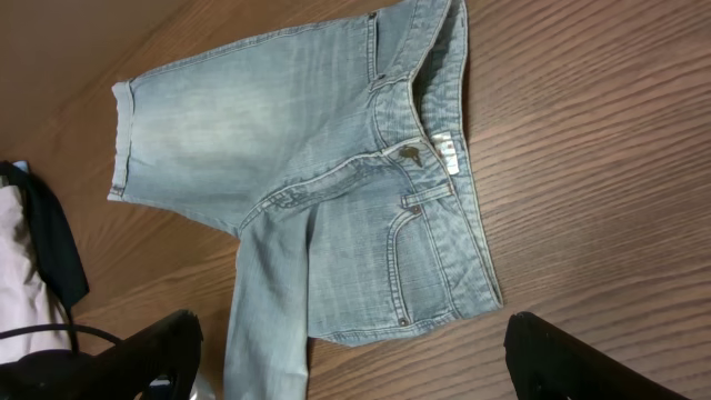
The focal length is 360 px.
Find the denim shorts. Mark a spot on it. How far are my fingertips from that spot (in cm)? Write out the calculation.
Where the fingertips would meet: pixel (351, 330), depth ~ 9.5 cm
Denim shorts: pixel (290, 140), depth ~ 44.6 cm
Ahead = object depth - fingertip depth = 44.6 - 9.5 = 35.1 cm
Right of the fingertips ~ -7.6 cm
Down from the fingertips ~ -10.6 cm
Straight-line distance = sqrt(ahead**2 + right**2 + down**2) = sqrt(35.1**2 + (-7.6)**2 + (-10.6)**2) = 37.4 cm
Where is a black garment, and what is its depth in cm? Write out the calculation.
Pixel: (60, 268)
Edge pixels: (33, 239), (68, 225)
Span in the image = sqrt((68 - 33)**2 + (239 - 225)**2) = 38 px
True span ~ 6.1 cm
Depth = focal length * true span / span in the image = 360 * 6.1 / 38 = 57.8 cm
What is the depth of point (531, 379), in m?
0.082
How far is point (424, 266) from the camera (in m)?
0.365
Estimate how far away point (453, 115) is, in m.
0.345
